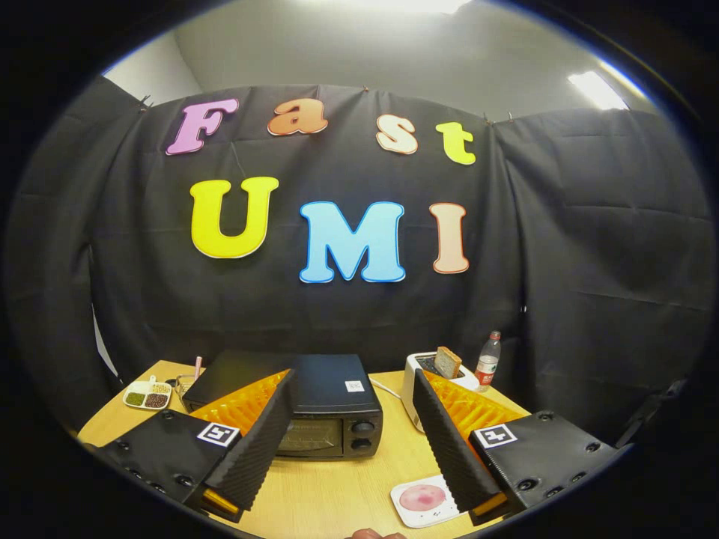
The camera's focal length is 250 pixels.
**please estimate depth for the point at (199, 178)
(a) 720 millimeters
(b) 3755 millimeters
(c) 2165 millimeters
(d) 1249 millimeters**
a

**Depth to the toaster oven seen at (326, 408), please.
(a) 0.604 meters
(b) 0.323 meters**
b

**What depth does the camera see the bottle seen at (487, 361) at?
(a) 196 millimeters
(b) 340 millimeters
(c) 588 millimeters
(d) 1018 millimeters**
c

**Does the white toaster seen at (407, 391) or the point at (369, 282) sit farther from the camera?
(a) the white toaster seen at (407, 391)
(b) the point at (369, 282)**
b

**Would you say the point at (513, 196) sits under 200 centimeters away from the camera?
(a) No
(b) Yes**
b

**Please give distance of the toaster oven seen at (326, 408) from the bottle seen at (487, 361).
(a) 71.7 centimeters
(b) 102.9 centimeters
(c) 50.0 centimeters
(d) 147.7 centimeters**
c

